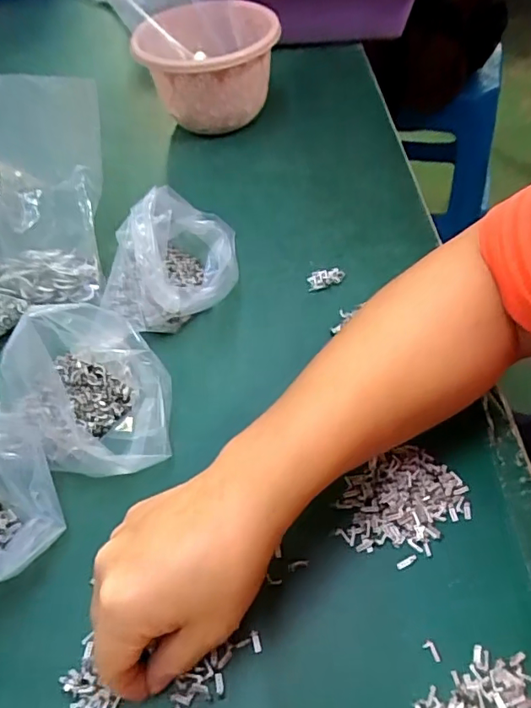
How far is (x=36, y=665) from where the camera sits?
0.902ft

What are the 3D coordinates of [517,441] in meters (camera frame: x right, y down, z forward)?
(0.161, 0.056, 0.333)

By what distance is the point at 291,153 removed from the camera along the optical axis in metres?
0.549

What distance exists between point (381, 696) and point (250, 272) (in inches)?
12.60

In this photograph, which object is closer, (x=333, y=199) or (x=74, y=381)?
(x=74, y=381)

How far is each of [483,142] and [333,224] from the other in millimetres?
797

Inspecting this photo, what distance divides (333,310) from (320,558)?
19.5cm

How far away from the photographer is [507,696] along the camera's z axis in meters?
0.244

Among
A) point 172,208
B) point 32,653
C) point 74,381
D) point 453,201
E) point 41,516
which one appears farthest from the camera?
point 453,201

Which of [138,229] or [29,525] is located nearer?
[29,525]

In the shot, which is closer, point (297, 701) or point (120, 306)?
point (297, 701)

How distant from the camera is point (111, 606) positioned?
21.6cm

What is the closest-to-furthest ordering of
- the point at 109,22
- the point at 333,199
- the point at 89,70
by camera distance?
the point at 333,199 → the point at 109,22 → the point at 89,70

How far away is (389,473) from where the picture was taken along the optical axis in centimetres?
31.3

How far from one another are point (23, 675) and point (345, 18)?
703 mm

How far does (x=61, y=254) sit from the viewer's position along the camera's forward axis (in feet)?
1.504

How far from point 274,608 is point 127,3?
0.576 metres

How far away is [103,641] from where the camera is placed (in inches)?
8.71

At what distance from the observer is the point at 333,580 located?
288 mm

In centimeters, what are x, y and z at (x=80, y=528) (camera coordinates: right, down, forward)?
(-11.2, 10.7, 31.8)

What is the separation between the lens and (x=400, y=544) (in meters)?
0.295

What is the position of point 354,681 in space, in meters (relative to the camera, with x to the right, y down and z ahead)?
(0.045, 0.164, 0.255)

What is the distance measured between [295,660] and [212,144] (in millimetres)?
490
